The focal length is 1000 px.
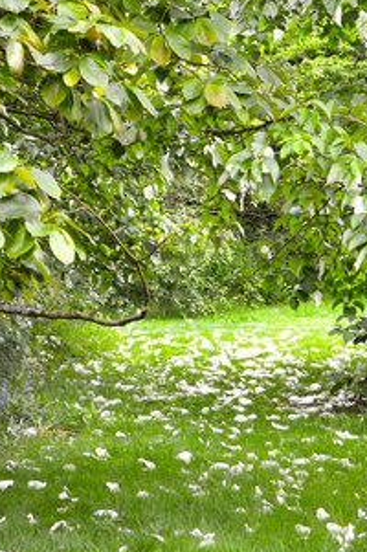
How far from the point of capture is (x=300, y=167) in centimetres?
402

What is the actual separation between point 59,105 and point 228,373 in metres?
8.66

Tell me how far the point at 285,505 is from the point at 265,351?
22.7ft

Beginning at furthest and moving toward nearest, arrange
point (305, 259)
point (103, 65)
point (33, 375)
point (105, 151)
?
point (33, 375), point (305, 259), point (105, 151), point (103, 65)

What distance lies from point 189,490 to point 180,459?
898 mm

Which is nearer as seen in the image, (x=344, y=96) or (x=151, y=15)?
(x=151, y=15)

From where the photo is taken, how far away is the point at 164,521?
531 centimetres

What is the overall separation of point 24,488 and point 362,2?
3.62m

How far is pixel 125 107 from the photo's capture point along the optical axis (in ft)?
9.14

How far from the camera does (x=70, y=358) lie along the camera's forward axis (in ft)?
39.6

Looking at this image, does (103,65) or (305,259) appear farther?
(305,259)

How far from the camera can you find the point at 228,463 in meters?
6.82

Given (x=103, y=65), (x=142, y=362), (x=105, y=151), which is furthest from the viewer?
(x=142, y=362)

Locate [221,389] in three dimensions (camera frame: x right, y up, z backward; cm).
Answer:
(38, -114, -1011)

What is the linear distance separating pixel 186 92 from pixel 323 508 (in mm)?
3250

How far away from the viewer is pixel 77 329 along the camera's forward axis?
45.2ft

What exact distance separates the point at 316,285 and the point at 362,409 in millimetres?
2346

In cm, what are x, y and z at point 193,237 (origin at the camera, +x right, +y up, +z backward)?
(7, 28, -716)

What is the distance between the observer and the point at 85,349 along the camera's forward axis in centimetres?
1286

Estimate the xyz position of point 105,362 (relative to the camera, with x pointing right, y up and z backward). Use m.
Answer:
(-0.94, -1.04, -12.14)

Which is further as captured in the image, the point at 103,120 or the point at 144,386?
the point at 144,386

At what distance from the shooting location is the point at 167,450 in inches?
284

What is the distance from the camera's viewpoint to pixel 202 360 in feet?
39.6
